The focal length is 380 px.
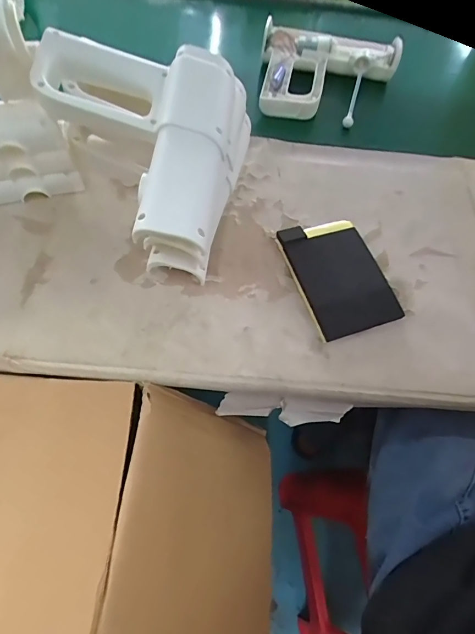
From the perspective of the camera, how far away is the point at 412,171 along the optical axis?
1.656 feet

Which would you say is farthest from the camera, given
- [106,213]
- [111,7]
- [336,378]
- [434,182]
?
[111,7]

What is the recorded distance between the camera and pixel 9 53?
335 mm

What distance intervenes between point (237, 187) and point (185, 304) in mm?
170

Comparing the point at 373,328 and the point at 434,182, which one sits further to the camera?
the point at 434,182

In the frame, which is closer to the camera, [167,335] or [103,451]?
[103,451]

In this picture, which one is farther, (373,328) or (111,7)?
(111,7)

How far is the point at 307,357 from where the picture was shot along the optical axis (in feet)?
1.248

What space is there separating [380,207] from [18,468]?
0.470 meters

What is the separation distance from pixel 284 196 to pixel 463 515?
1.341 ft

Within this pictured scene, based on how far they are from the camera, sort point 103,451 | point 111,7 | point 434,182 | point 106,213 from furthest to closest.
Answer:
point 111,7 > point 434,182 > point 106,213 > point 103,451

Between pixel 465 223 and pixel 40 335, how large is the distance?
0.502 meters

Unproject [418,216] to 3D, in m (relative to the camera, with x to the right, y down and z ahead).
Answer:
(0.221, -0.124, 0.466)

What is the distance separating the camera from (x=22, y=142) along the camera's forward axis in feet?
1.243

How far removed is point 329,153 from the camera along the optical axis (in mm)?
509

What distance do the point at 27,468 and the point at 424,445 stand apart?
429mm

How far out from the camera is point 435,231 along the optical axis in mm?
464

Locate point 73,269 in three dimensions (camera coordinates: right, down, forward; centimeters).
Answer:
(-17.2, -4.9, 39.8)

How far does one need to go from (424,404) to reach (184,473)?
0.803 feet

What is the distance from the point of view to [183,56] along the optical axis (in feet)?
1.176

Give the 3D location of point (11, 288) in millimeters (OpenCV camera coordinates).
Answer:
(-227, -29, 382)

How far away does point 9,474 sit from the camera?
32.9 cm

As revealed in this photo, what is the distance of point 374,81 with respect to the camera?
0.606 meters
